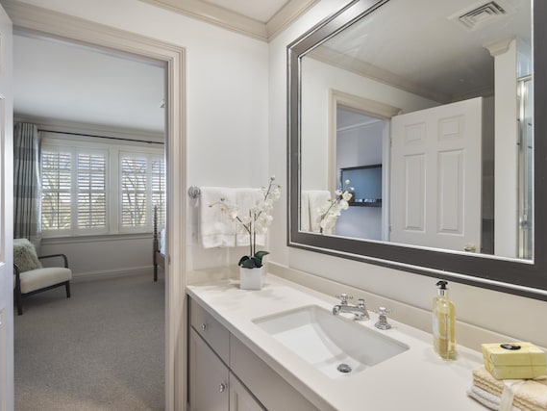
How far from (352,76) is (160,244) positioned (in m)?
4.27

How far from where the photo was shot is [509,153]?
0.92 meters

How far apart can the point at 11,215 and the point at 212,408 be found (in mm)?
1283

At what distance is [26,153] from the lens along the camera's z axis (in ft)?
14.3

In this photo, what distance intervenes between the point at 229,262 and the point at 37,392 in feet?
5.29

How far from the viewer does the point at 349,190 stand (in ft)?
4.90

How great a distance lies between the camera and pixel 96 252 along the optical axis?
5.03 m

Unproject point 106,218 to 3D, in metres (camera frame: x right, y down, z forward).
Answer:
(-2.69, 0.20, 5.10)

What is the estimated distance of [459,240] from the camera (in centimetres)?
103

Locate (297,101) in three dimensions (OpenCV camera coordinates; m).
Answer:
(0.14, -0.59, 1.77)

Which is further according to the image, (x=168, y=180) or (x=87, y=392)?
(x=87, y=392)

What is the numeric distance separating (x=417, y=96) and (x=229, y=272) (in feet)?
4.53

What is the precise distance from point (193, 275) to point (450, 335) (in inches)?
52.0

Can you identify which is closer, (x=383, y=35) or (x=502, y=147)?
(x=502, y=147)

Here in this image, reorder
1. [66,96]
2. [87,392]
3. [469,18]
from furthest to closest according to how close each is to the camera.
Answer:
[66,96]
[87,392]
[469,18]

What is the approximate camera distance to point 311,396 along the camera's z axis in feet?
2.56

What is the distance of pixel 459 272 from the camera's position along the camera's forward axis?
101 centimetres

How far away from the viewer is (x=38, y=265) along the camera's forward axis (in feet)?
13.1

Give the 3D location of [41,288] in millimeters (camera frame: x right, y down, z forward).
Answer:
(-2732, 976, 3758)

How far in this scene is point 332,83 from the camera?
63.2 inches

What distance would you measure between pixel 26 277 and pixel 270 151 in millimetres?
3412

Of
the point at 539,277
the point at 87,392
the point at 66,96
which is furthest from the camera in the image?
the point at 66,96
